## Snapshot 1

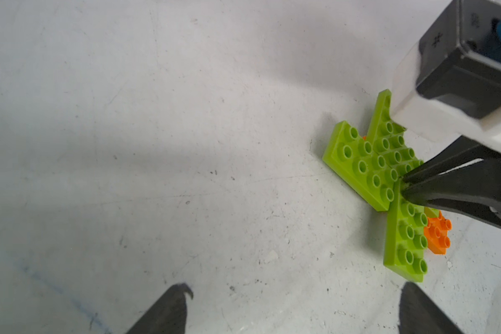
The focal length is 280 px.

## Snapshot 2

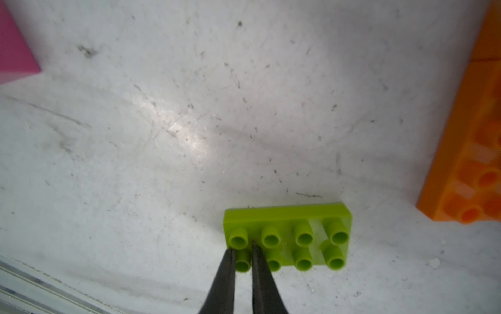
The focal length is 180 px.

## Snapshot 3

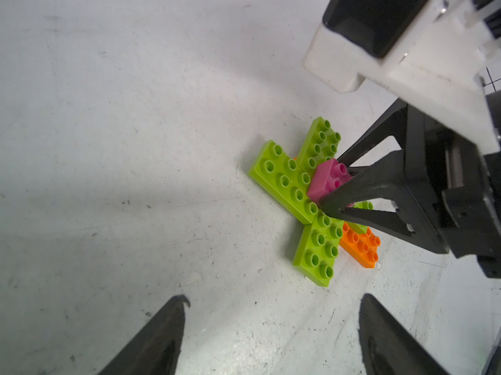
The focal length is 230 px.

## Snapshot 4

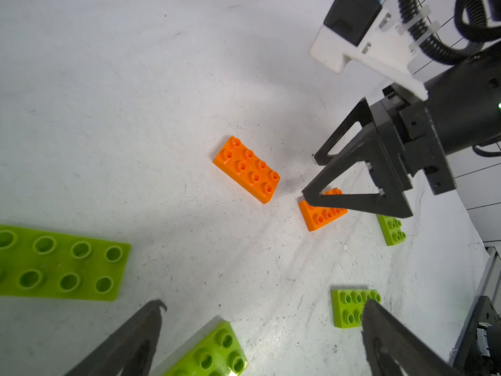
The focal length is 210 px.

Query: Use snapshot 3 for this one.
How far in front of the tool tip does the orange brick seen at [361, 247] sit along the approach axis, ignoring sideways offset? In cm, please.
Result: 9.9
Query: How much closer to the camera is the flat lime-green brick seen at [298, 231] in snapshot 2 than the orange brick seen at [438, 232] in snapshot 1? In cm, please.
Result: 15.9
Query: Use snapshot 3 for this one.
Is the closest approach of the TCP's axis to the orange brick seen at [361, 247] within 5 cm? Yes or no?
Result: no
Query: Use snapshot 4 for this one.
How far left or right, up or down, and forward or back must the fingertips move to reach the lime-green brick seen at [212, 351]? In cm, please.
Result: 2.5 left; 6.3 down; 1.5 forward
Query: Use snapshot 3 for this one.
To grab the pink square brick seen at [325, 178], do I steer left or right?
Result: right
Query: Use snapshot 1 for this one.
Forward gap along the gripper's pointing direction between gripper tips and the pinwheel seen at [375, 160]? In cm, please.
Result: 11.2
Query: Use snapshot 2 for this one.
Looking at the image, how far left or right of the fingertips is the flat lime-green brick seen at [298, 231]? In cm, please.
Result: 2.5 right
